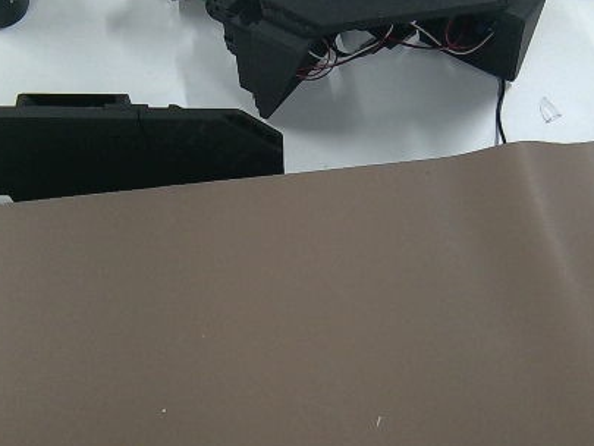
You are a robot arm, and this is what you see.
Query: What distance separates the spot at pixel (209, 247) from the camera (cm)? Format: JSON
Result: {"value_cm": 51.6}
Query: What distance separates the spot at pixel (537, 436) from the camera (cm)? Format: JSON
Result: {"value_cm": 45.1}
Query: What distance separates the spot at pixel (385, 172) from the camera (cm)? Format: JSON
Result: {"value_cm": 54.5}
